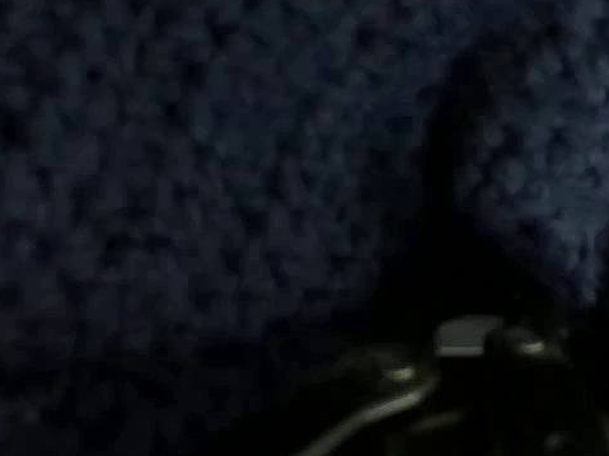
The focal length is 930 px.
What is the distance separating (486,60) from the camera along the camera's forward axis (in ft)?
0.397

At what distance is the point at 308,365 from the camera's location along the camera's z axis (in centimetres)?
13.6

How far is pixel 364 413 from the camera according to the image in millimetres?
110

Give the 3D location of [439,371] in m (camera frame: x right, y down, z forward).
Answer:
(0.018, 0.019, 0.121)

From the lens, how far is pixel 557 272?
0.139m

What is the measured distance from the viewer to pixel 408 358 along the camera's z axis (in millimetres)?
120

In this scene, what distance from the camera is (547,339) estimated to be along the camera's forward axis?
127 millimetres

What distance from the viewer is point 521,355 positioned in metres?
0.122

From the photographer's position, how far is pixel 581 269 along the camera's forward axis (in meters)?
0.140

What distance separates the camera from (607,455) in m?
0.095
